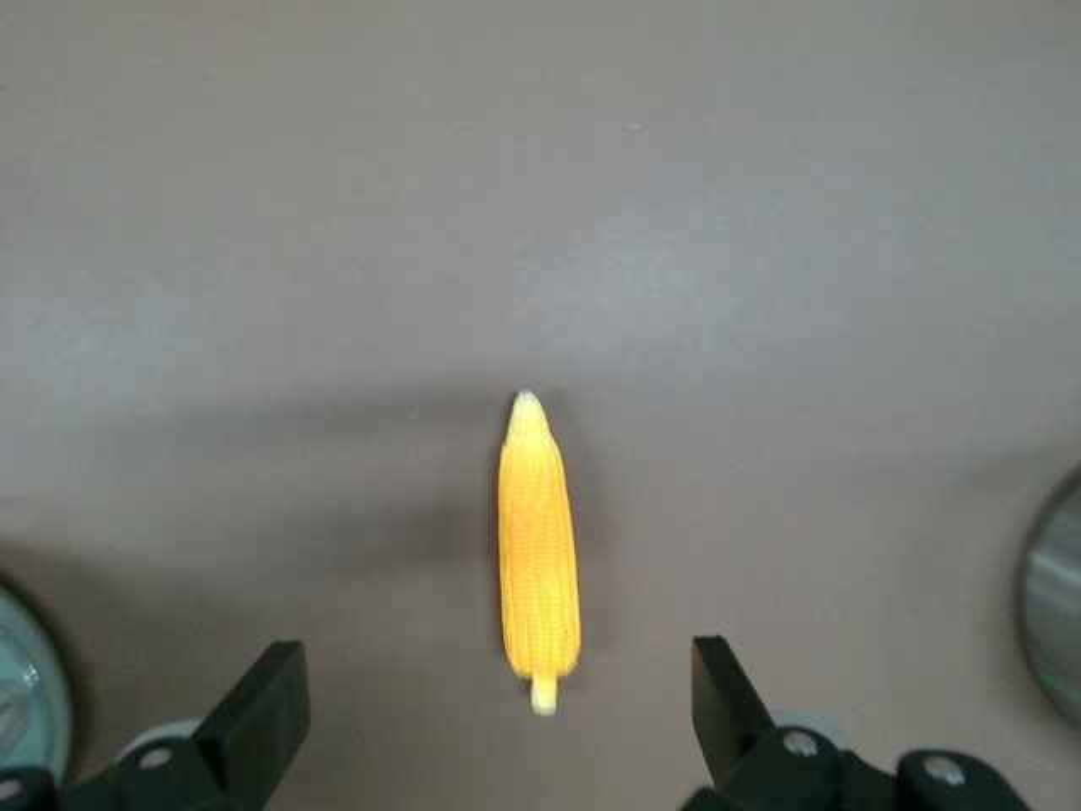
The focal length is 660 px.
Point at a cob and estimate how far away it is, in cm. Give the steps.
Pixel: (541, 561)
Opposite edges: (528, 390), (546, 716)
Size in pixels = √((546 - 528)² + (716 - 390)²) = 326 px
Physical size ≈ 20.8 cm
Distance from the camera = focal length × physical size / size in pixels = 660 × 20.8 / 326 = 42.1 cm
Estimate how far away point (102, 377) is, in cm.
43.3
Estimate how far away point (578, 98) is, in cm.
40.9
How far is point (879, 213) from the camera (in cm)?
41.2
